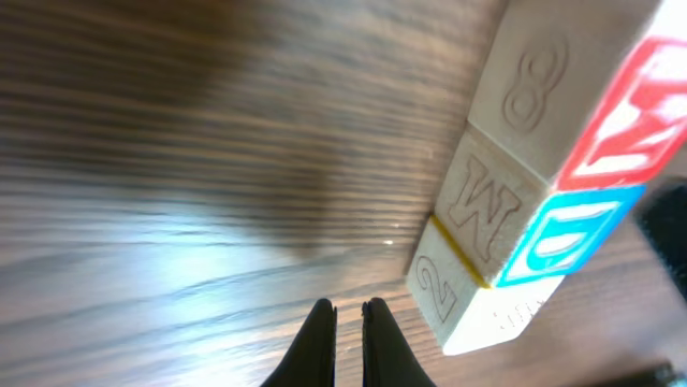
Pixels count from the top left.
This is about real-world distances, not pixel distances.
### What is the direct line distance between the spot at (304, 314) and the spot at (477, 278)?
Around 59 millimeters.

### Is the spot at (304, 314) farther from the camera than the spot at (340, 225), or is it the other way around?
The spot at (304, 314).

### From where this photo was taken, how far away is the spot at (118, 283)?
Around 84 millimeters.

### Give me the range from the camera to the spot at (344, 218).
Around 95 millimeters.

